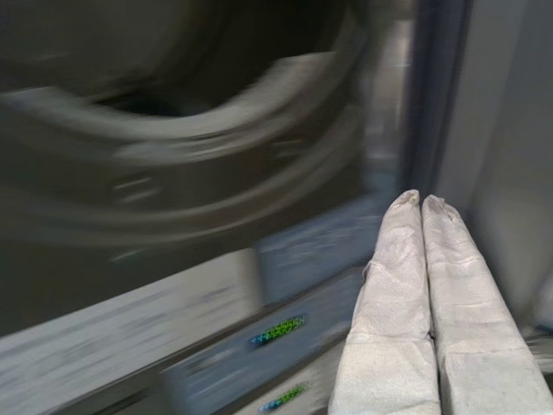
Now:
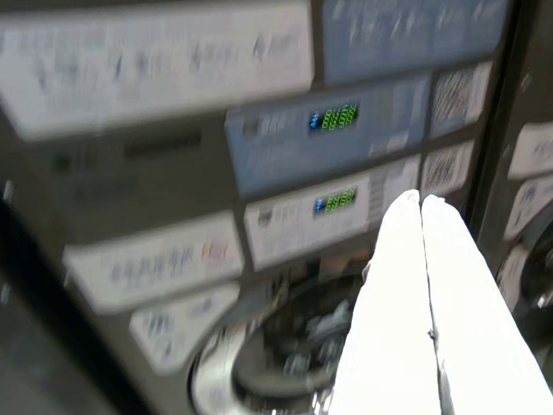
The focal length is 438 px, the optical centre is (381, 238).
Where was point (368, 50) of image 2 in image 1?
[301, 268]
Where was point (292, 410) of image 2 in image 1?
out of view
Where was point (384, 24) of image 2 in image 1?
[314, 243]
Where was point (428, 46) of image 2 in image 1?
[355, 246]
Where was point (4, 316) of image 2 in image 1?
out of view
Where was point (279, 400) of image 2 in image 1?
out of view
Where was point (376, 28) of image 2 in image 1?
[307, 249]
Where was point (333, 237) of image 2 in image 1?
out of view
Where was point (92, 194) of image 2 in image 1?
out of view
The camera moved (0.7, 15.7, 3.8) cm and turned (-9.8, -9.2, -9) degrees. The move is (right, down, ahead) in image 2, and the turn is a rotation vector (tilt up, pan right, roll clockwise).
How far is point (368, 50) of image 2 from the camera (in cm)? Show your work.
In image 1: (301, 268)
Lens distortion: small
Corrected for the turn = (301, 268) rotated by (9.8, 9.2, 9) degrees = (374, 186)
Shift in y = 186 - 50 = 136 px
Pixels from centre = 186 - 238 = -52 px
Depth = (focal length * move down - pixels from centre * move ahead) / shift = (438 * 15.7 - (-52) * 3.8) / 136 = (6876.6 - (-197.6)) / 136 = 7074.2 / 136 = 52.0 cm
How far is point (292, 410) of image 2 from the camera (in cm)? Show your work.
In image 1: out of view, so can't triangulate
Depth ≈ 97.0 cm
